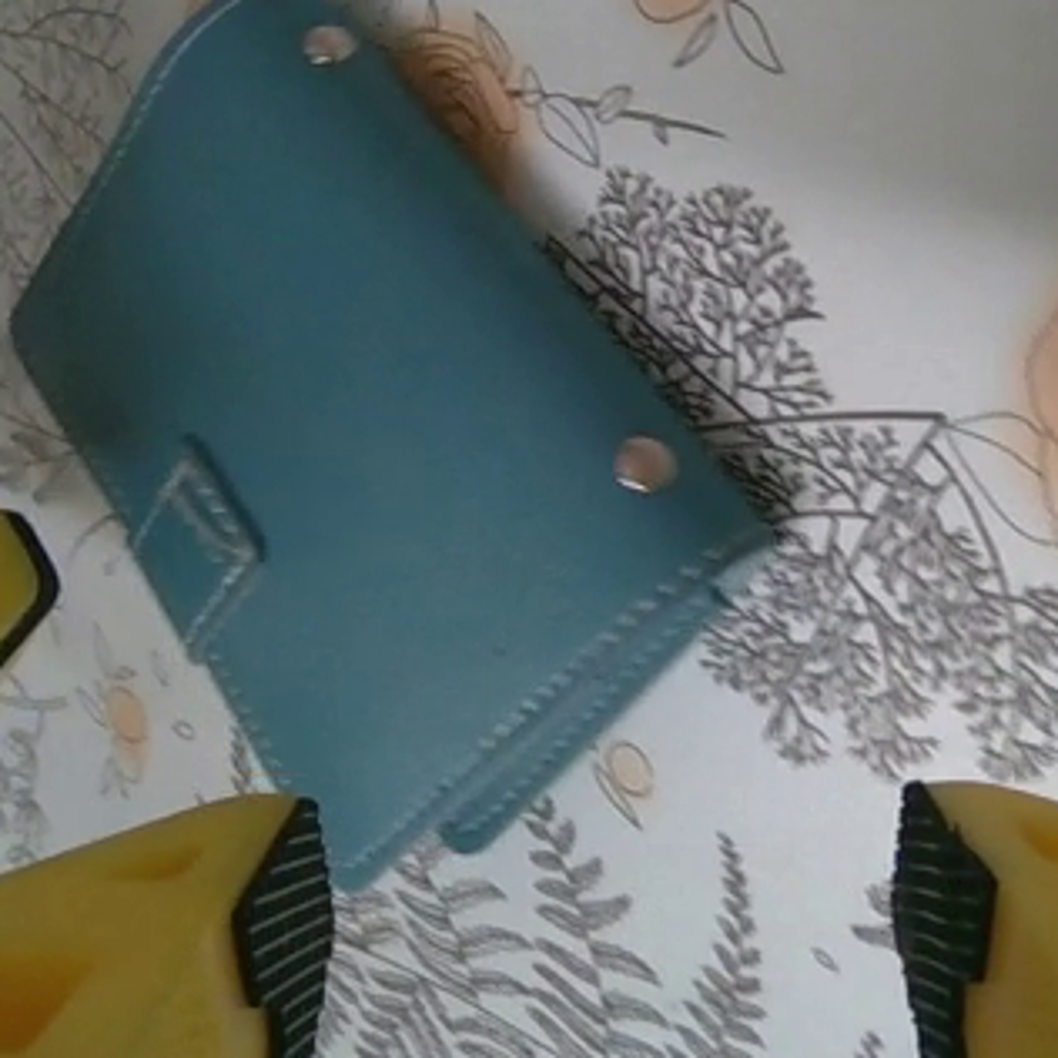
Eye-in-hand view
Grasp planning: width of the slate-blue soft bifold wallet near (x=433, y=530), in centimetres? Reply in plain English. A grasp on the slate-blue soft bifold wallet near (x=433, y=530) requires a jaw opening of about 10.5 cm.
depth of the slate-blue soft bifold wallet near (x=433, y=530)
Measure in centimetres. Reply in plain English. From the lens, the slate-blue soft bifold wallet near (x=433, y=530) is about 15.8 cm away.
